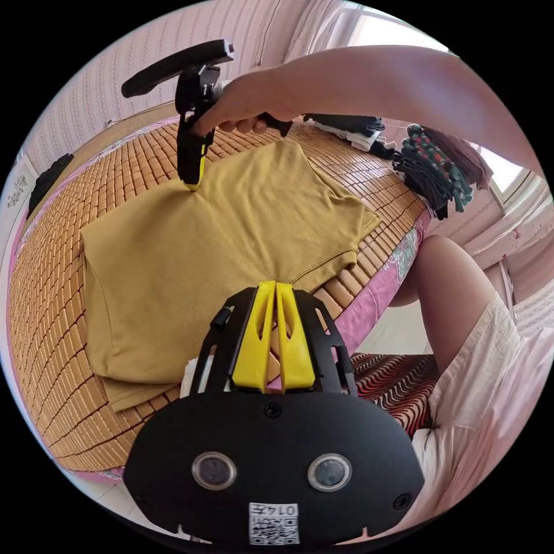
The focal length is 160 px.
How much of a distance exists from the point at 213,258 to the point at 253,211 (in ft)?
0.295

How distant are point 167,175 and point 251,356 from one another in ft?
1.148

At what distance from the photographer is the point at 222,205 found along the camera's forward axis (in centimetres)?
21.1

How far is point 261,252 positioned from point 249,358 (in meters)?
0.144

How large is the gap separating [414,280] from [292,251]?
37.2 cm

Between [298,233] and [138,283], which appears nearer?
[138,283]

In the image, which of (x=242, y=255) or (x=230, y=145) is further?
(x=230, y=145)

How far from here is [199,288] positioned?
6.42 inches

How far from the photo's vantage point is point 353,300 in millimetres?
199

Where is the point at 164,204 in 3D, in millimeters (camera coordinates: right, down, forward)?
(-178, -119, 195)

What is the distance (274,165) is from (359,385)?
0.505m

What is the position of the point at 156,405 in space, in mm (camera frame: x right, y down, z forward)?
(-127, 126, 107)

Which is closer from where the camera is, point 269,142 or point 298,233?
point 298,233

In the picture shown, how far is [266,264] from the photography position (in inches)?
7.43

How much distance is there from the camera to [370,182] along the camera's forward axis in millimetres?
342

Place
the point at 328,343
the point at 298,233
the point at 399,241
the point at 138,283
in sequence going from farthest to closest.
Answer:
1. the point at 399,241
2. the point at 298,233
3. the point at 138,283
4. the point at 328,343

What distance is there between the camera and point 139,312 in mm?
138

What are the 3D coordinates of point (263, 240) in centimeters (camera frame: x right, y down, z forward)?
(-2.1, -5.2, 20.1)

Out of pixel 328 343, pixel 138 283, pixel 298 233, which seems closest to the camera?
pixel 328 343

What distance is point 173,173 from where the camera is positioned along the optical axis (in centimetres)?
23.0

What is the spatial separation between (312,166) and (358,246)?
19.5 cm

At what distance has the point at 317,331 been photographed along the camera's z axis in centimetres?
8.1

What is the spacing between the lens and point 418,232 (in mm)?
319
